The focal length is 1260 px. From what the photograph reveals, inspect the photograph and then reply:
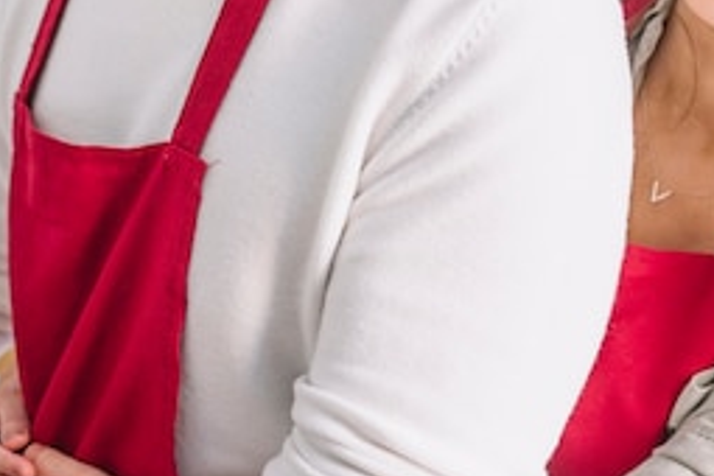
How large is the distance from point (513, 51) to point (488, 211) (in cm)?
9

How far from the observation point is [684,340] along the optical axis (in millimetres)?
1093

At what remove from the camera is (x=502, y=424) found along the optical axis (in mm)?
626

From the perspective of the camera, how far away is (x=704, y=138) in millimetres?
1179

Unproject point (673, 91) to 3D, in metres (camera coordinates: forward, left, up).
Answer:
(1.21, -0.29, 0.14)

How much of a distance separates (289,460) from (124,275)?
20 centimetres

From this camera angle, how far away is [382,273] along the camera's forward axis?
2.07 feet

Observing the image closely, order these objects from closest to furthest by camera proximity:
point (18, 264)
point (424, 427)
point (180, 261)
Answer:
point (424, 427) → point (180, 261) → point (18, 264)

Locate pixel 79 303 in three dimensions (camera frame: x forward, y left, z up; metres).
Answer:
(0.84, 0.19, -0.04)

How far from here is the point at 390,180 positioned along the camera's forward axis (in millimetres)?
658

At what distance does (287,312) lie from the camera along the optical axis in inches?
28.4

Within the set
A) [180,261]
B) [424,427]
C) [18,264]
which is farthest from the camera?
[18,264]

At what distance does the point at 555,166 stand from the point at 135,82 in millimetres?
311

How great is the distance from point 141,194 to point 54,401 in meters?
0.17

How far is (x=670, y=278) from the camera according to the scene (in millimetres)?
1116

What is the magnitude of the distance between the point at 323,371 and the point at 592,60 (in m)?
0.21

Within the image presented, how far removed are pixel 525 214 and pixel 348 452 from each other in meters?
0.14

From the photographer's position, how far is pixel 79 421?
0.85 m

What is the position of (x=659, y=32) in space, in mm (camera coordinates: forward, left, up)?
(1236, -284, 195)

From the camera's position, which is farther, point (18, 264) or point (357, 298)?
point (18, 264)

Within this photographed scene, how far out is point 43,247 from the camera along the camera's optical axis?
2.75ft

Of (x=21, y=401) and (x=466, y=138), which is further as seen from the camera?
(x=21, y=401)

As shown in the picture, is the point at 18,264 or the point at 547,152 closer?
the point at 547,152
